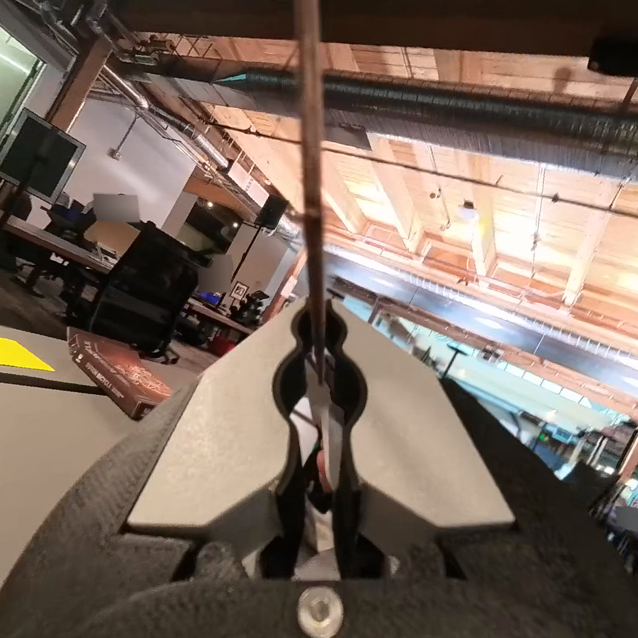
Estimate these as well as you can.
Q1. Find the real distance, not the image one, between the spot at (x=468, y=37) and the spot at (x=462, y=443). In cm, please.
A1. Best guess: 302.2 cm.

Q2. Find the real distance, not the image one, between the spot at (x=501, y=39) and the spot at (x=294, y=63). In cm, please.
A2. Best guess: 197.4 cm.

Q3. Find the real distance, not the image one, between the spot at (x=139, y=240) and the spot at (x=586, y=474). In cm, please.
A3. Best guess: 266.2 cm.

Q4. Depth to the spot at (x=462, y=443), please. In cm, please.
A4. 7.7 cm, roughly.

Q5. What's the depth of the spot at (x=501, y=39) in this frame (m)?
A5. Looks like 2.342 m.

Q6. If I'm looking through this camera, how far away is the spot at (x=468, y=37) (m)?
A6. Approximately 2.440 m.

